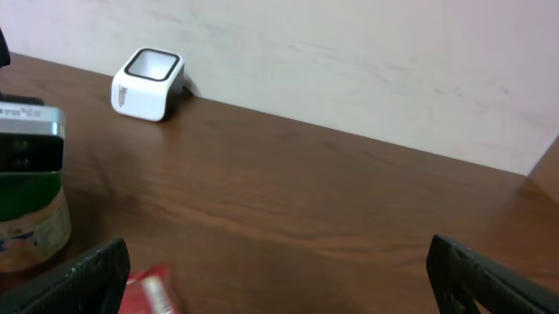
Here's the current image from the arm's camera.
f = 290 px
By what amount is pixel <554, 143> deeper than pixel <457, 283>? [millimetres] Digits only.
500
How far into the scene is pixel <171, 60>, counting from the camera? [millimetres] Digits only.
490
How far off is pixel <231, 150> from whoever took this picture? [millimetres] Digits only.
455
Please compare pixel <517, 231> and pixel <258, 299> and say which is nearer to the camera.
pixel <258, 299>
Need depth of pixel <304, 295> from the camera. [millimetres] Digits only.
272
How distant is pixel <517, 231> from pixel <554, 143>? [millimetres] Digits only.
277
